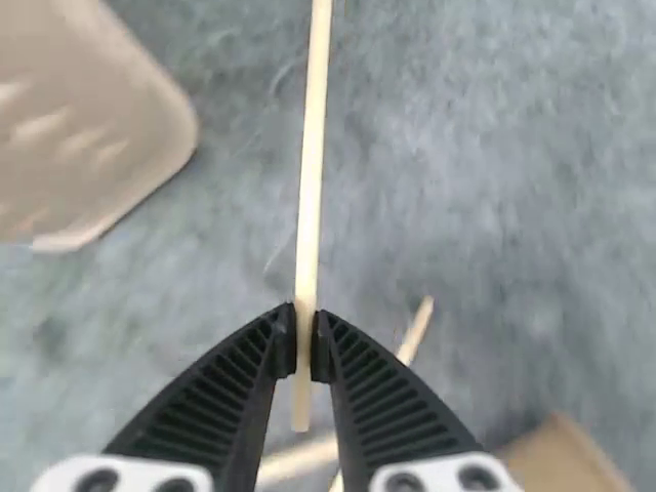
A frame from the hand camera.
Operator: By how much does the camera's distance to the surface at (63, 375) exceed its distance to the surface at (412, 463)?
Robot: 9.9 cm
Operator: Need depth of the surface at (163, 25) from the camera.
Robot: 16.8 cm
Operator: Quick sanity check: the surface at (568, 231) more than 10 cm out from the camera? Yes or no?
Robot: yes
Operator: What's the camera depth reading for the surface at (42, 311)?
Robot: 17.3 cm
